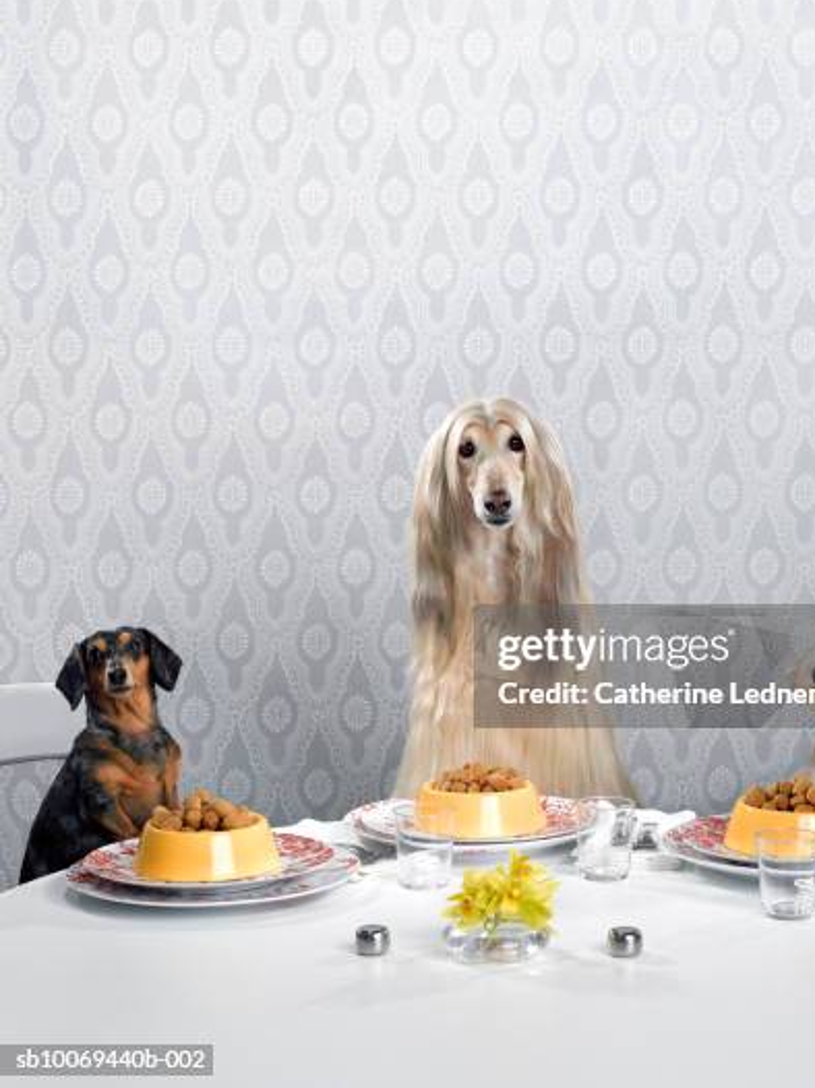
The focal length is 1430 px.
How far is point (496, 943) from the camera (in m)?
1.37
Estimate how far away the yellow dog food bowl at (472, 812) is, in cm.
175.3
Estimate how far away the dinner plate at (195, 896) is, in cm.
154.2
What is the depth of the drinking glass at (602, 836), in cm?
168.8
